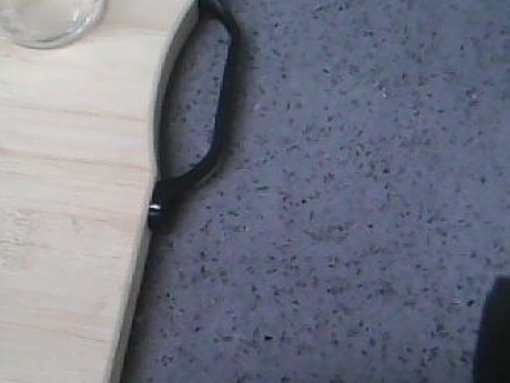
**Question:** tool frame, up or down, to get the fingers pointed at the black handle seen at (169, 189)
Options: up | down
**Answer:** down

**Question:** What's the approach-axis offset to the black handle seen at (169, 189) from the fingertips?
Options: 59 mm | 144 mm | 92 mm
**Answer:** 144 mm

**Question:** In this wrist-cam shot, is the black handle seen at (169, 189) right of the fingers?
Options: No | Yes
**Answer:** No

